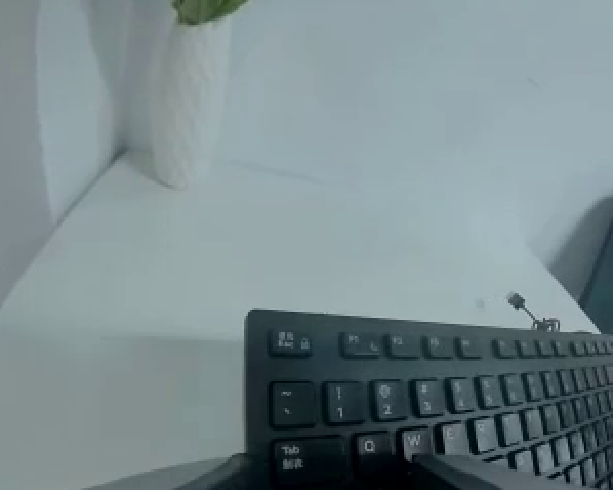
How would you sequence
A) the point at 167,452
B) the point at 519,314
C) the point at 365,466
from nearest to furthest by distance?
the point at 365,466 → the point at 167,452 → the point at 519,314

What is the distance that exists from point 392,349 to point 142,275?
0.655 feet

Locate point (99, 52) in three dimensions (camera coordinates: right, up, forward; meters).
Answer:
(-0.213, 0.207, 0.277)

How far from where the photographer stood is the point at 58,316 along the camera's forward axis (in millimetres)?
177

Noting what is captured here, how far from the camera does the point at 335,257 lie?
1.062 feet

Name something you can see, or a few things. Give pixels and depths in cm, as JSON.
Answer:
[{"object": "keyboard", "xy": [476, 396], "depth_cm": 10.9}]

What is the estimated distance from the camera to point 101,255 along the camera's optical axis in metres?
0.235

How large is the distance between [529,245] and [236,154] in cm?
64.6

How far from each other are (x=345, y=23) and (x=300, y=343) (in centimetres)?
40.8

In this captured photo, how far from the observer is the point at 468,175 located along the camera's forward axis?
504 millimetres

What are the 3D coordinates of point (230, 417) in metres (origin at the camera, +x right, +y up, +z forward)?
(-0.045, -0.096, 0.155)

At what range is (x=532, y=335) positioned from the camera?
0.131 metres

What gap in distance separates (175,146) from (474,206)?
0.504 metres

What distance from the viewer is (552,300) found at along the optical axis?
0.431 meters

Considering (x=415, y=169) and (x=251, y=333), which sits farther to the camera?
(x=415, y=169)

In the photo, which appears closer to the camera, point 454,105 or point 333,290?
point 333,290

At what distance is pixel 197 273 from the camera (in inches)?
9.74

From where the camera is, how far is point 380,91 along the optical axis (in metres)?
0.413
